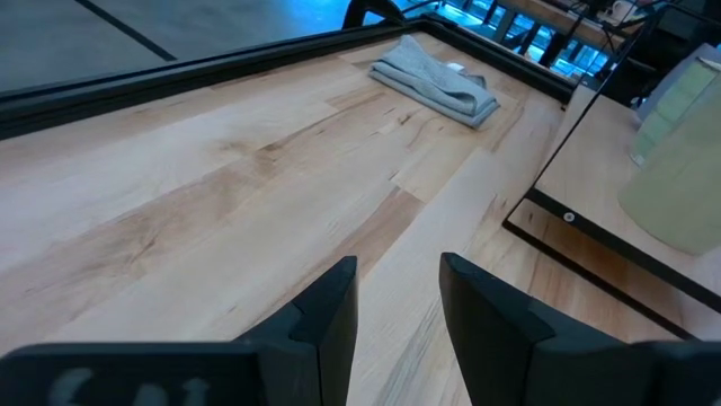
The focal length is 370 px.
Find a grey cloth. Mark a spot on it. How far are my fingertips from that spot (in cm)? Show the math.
Where the fingertips would meet: at (398, 270), depth ≈ 11.0 cm
Grey cloth: at (407, 69), depth ≈ 47.1 cm
Forward = object depth − fingertip depth = 47.1 − 11.0 = 36.1 cm
Right of the fingertips ≈ 4.6 cm
Down from the fingertips ≈ -19.7 cm
Distance = √(forward² + right² + down²) = √(36.1² + 4.6² + (-19.7)²) = 41.4 cm
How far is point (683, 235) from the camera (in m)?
0.275
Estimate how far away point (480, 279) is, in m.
0.086
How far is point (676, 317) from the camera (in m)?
0.294
